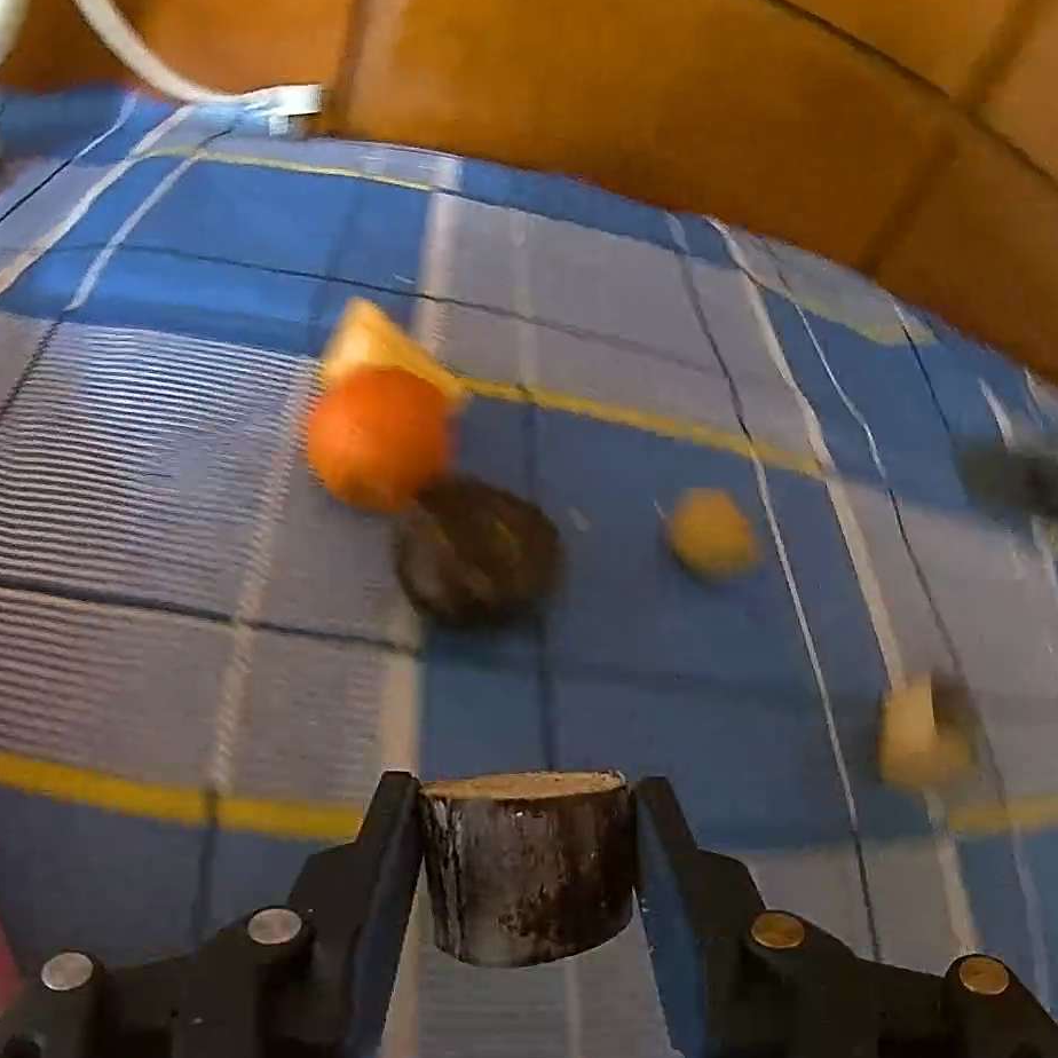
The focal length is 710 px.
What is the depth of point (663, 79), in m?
0.331
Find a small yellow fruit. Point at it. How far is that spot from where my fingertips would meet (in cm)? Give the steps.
Where the fingertips would meet: at (521, 792), depth ≈ 13.1 cm
Small yellow fruit: at (709, 530), depth ≈ 20.9 cm
Ahead = object depth - fingertip depth = 20.9 - 13.1 = 7.8 cm
Right of the fingertips ≈ 5.7 cm
Down from the fingertips ≈ -5.9 cm
Total distance = sqrt(ahead^2 + right^2 + down^2) = sqrt(7.8^2 + 5.7^2 + (-5.9)^2) = 11.3 cm
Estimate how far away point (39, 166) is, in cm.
25.1
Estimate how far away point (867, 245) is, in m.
0.429
